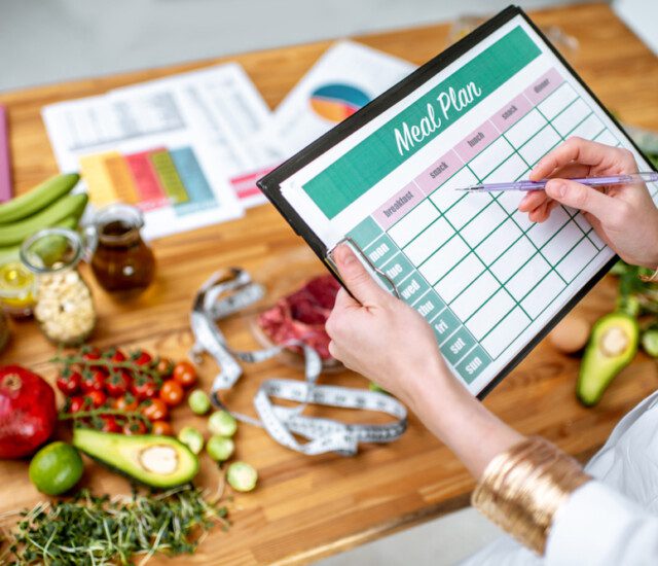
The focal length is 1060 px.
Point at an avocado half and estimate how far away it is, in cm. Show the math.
Location: (140, 456)
Edges: (73, 438), (197, 471)
Span in pixels = √((197 − 73)² + (471 − 438)²) = 128 px
True span ≈ 12.0 cm
Depth = focal length × true span / span in pixels = 1060 × 12.0 / 128 = 99.4 cm
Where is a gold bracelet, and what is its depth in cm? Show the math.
Location: (527, 489)
Edges: (498, 525), (559, 450)
Span in pixels = √((559 − 498)² + (525 − 450)²) = 97 px
True span ≈ 7.2 cm
Depth = focal length × true span / span in pixels = 1060 × 7.2 / 97 = 78.7 cm
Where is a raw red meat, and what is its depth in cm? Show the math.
Location: (302, 315)
Edges: (272, 341), (339, 285)
Span in pixels = √((339 − 272)² + (341 − 285)²) = 87 px
True span ≈ 9.2 cm
Depth = focal length × true span / span in pixels = 1060 × 9.2 / 87 = 112.1 cm
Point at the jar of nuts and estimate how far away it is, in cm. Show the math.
Location: (60, 285)
Edges: (46, 228), (73, 345)
Span in pixels = √((73 − 46)² + (345 − 228)²) = 120 px
True span ≈ 12.0 cm
Depth = focal length × true span / span in pixels = 1060 × 12.0 / 120 = 106.0 cm
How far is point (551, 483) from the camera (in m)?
0.774
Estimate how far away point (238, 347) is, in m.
1.123
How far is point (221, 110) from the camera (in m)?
1.375
